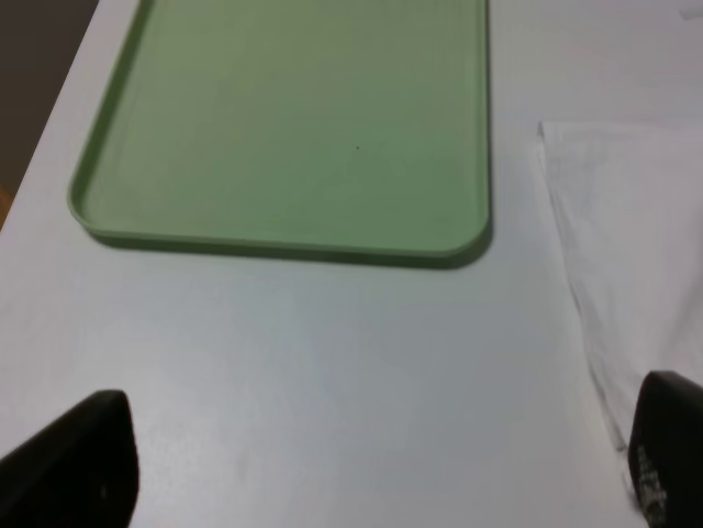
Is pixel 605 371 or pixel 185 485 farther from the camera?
pixel 605 371

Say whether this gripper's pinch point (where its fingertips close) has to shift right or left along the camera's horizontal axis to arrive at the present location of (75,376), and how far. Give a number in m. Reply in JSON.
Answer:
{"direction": "left", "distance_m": 0.144}

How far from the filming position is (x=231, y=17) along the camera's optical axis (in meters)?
0.454

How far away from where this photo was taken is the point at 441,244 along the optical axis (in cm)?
36.6

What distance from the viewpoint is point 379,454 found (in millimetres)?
310

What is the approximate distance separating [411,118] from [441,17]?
0.092 meters

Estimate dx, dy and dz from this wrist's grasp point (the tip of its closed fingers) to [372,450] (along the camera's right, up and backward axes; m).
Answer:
(0.004, -0.055, -0.187)

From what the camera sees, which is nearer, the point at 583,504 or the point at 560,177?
the point at 583,504

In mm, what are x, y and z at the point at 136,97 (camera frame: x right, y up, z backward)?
(-139, 107, -423)

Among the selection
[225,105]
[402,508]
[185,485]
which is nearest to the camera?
[185,485]

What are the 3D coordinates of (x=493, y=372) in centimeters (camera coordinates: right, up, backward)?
(6.7, -5.2, -33.0)

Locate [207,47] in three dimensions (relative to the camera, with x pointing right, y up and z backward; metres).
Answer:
(-0.099, 0.144, -0.441)

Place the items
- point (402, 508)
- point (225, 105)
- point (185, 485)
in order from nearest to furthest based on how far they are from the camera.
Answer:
point (185, 485) → point (402, 508) → point (225, 105)

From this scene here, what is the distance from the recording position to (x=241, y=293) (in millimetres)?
357

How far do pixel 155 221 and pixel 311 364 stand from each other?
0.411ft

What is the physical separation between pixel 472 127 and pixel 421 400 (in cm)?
17.6

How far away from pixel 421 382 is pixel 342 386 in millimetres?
39

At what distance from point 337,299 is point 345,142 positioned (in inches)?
4.09

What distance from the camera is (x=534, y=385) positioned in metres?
0.327

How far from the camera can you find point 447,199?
1.246 feet

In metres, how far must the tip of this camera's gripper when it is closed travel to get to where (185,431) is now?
0.035

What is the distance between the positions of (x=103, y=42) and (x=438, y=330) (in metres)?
0.305

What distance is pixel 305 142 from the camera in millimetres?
401

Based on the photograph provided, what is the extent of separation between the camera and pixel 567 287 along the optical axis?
1.160 feet

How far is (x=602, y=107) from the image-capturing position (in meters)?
0.417

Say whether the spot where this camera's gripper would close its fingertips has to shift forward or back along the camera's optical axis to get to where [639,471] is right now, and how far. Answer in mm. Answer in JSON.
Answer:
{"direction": "back", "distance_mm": 29}
